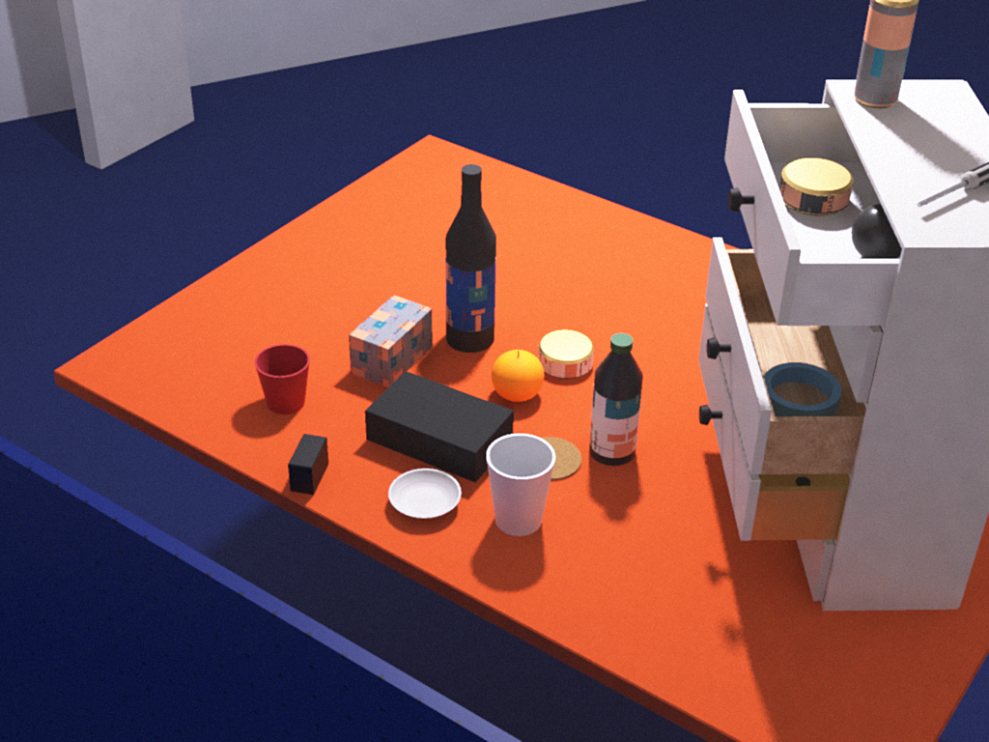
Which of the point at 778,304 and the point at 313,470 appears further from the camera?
the point at 313,470

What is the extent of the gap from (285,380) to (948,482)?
91.1 centimetres

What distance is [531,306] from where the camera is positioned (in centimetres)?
233.0

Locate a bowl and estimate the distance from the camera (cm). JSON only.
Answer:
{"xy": [424, 493], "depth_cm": 197.0}

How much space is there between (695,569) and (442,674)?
1.149 meters

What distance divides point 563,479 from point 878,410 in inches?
20.47

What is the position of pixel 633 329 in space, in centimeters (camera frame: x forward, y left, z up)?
(228.4, -21.9, 6.5)

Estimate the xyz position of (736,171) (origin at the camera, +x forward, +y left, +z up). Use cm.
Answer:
(176.5, -29.5, 24.3)

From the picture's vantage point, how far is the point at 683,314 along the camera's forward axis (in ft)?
7.610

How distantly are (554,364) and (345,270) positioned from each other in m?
0.444

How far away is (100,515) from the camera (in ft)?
5.682

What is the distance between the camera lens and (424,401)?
2.046 m

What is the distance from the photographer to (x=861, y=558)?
1761mm

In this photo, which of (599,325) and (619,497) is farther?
(599,325)

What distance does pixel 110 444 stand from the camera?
344.0 centimetres

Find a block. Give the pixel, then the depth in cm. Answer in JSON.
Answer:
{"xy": [308, 464], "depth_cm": 194.2}

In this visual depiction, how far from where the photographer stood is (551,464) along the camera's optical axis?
6.090 ft

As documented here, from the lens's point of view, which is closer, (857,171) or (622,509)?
(857,171)

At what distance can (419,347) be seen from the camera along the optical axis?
2.201 m
